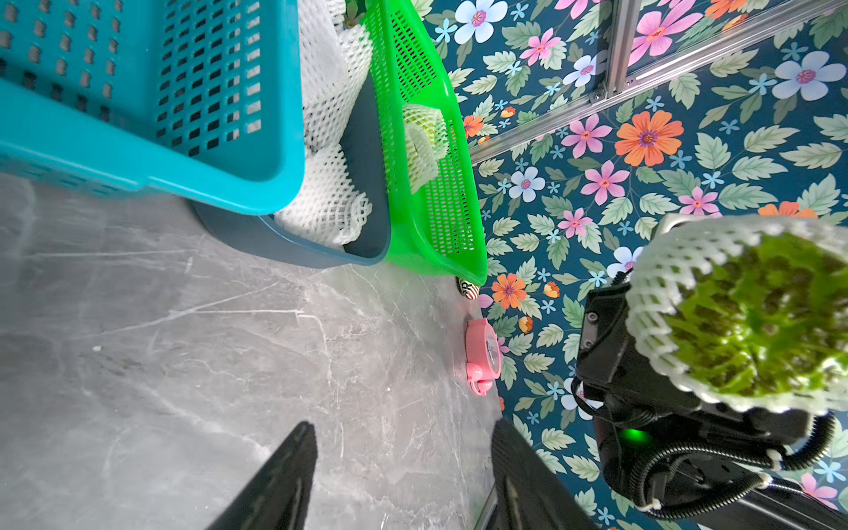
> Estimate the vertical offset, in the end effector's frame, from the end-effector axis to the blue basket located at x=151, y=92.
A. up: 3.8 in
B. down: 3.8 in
A.
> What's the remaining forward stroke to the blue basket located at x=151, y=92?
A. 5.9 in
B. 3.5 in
A.
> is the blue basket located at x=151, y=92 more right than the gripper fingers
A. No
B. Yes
A.
